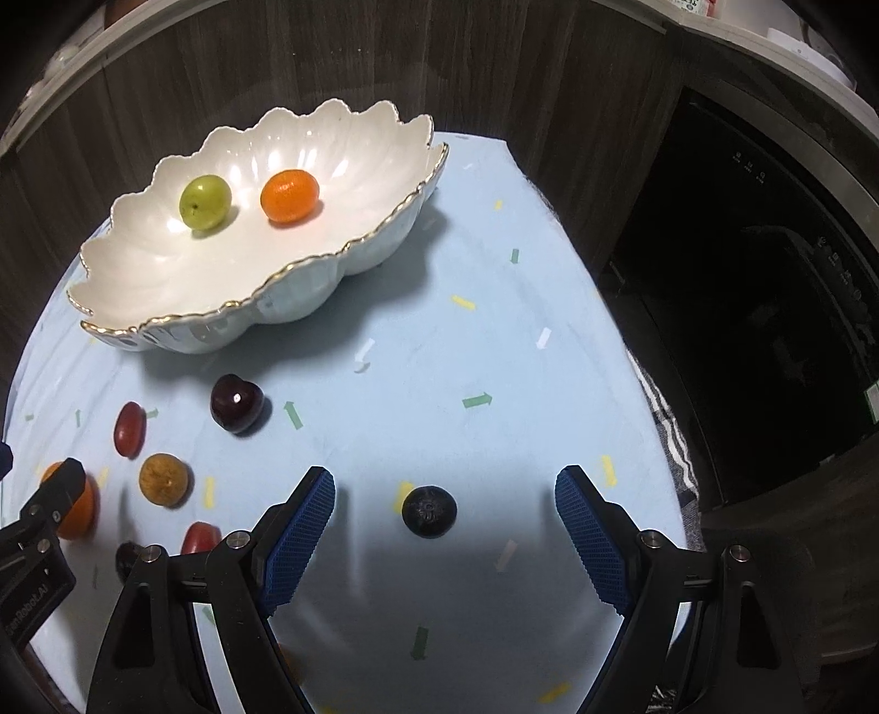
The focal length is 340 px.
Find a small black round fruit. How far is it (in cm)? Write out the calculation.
Pixel: (428, 509)
Edge pixels: (410, 492), (448, 530)
Size in pixels = √((448 − 410)² + (530 − 492)²) = 54 px
Physical size ≈ 2.2 cm
Distance from the camera = focal length × physical size / size in pixels = 340 × 2.2 / 54 = 13.9 cm
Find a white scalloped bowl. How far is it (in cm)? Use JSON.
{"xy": [166, 286], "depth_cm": 18.6}
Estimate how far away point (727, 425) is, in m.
0.41
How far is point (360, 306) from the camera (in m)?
0.19
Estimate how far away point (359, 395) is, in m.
0.16
